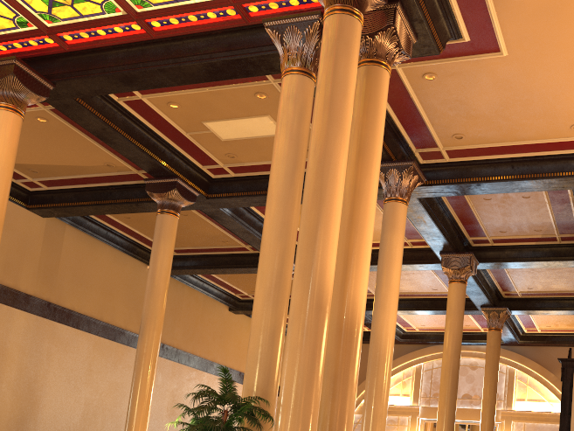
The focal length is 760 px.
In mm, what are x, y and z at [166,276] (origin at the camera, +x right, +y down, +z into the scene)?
(-1928, 1004, 12619)

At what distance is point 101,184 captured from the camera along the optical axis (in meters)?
14.5

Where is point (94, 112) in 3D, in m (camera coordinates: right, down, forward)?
(-2.61, -1.34, 11.24)

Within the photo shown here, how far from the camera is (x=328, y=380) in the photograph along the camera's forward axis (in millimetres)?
6912

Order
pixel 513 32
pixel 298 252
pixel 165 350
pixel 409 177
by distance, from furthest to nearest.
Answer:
pixel 165 350, pixel 409 177, pixel 513 32, pixel 298 252

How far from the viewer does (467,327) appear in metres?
21.7

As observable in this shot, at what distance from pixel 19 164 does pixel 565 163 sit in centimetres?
914

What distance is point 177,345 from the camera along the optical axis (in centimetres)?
1943

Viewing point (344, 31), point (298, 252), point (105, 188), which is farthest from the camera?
point (105, 188)

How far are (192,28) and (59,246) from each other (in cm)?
800

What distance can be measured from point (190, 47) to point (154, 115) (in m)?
2.28

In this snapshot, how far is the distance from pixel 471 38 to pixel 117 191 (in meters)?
7.75

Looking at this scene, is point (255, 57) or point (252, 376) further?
point (255, 57)

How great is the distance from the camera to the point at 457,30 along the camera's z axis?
8.70 m

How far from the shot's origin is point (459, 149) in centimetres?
1134

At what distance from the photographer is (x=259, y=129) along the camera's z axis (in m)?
11.6

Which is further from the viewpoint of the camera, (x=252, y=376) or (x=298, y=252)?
(x=252, y=376)

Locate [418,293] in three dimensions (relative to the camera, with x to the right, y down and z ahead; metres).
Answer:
(3.28, 1.89, 18.78)

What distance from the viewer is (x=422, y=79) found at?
32.0 feet

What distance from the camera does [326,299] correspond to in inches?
253

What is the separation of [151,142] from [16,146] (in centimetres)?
254

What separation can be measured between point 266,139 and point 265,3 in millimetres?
3288
